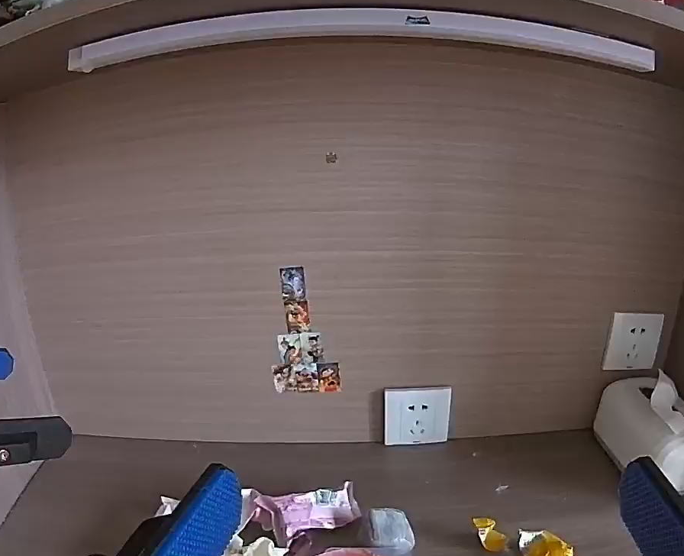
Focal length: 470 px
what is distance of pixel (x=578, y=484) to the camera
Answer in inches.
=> 18.9
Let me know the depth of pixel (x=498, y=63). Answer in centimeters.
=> 45.9
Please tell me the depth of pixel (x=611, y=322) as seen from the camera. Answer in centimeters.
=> 53.9
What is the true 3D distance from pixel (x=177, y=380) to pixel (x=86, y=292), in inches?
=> 6.8
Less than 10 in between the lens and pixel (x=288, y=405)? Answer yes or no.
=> No.
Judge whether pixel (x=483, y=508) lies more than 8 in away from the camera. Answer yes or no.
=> Yes.
